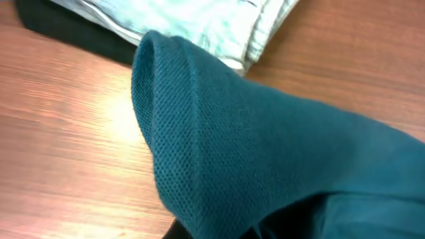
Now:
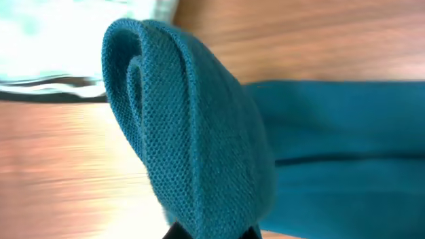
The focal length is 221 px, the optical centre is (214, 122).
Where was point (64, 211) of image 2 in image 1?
[88, 173]
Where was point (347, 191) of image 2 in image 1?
[367, 223]
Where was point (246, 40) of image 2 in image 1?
[311, 74]
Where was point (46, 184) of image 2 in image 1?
[81, 140]
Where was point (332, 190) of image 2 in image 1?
[354, 219]
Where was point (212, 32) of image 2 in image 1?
[286, 59]
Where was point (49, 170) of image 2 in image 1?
[91, 127]
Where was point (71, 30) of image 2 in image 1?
[203, 9]
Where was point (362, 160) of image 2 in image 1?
[383, 199]
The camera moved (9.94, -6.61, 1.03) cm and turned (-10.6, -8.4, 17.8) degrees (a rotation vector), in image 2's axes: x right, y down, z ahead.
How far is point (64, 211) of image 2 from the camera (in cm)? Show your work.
Match in image 1: (88, 173)
Lens distortion: small
Corrected for the turn = (88, 173) rotated by (10.6, 8.4, -17.8) degrees = (144, 158)
Shift in x = 144 - 64 = 80 px
Pixels from centre = 144 - 214 = -70 px
Depth = (focal length * move right - pixels from centre * move ahead) / shift = (221 * 9.94 - (-70) * 1.03) / 80 = (2196.74 - (-72.1)) / 80 = 2268.84 / 80 = 28.4 cm
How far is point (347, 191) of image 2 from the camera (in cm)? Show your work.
Match in image 1: (367, 223)
Lens distortion: small
Corrected for the turn = (367, 223) rotated by (10.6, 8.4, -17.8) degrees = (431, 128)
Shift in x = 431 - 347 = 84 px
Pixels from centre = 431 - 214 = 217 px
Depth = (focal length * move right - pixels from centre * move ahead) / shift = (221 * 9.94 - 217 * 1.03) / 84 = (2196.74 - 223.51) / 84 = 1973.23 / 84 = 23.5 cm
